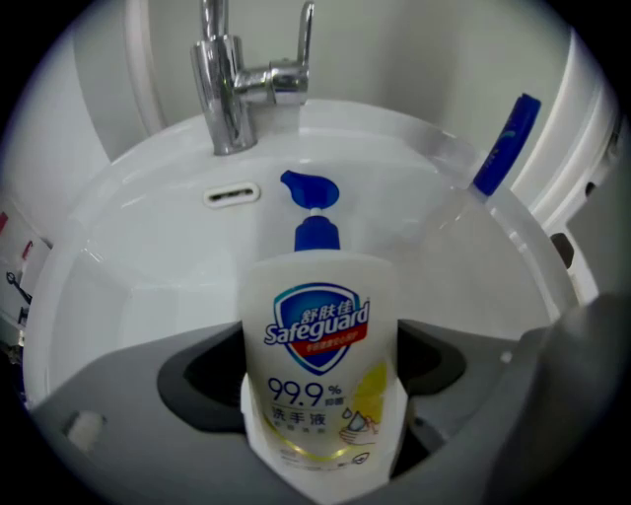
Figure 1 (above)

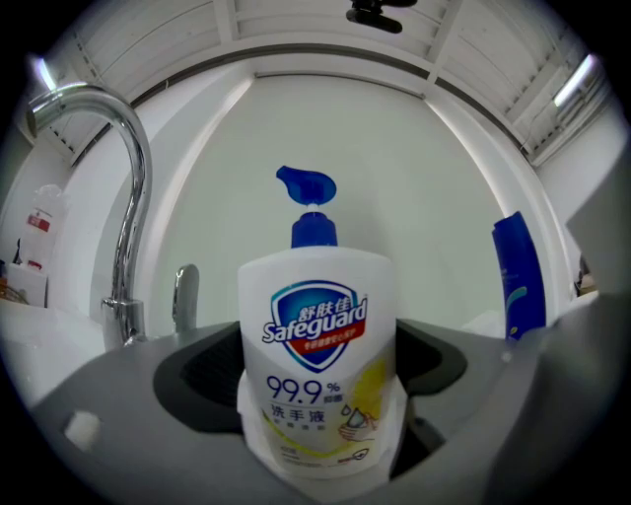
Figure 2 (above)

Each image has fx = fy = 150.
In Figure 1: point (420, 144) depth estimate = 0.159 m.
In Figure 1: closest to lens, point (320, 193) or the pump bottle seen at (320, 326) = The pump bottle seen at (320, 326).
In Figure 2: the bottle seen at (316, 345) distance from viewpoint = 0.068 m.
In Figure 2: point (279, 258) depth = 0.085 m.
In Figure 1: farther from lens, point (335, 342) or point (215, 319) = Point (215, 319).
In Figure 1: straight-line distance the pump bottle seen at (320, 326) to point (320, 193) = 0.098 m.
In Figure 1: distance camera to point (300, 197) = 0.119 m.
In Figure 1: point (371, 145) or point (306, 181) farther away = Point (371, 145).
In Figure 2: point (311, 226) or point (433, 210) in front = Point (311, 226).
